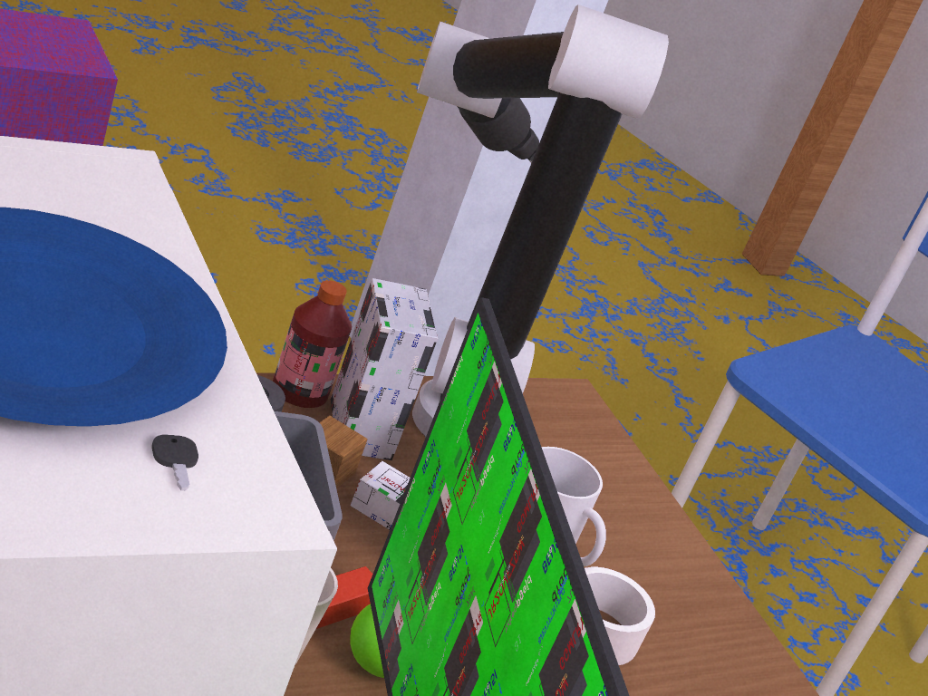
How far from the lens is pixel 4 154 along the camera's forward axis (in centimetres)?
108.9

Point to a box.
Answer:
[384, 364]

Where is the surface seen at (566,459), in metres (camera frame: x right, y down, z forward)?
(0.111, 0.121, 1.685)

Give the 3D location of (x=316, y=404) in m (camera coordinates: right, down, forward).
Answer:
(-0.168, 0.064, 1.777)

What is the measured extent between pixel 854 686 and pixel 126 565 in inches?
83.08

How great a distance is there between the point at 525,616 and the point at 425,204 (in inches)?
72.92

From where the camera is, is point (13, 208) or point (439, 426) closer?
point (13, 208)

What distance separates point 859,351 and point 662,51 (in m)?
1.289

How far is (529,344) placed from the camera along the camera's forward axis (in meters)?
1.779

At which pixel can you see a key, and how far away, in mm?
(176, 456), 870 mm

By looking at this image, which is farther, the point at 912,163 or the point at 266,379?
the point at 912,163

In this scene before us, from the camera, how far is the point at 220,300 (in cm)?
102.3

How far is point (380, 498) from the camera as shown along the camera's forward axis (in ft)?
5.342

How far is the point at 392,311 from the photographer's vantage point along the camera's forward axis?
5.479ft

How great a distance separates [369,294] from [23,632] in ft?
3.093

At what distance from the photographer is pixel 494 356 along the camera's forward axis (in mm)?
1158

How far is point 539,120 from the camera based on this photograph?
8.734ft

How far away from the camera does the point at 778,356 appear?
8.452 ft

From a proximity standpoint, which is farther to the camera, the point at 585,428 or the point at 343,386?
the point at 585,428
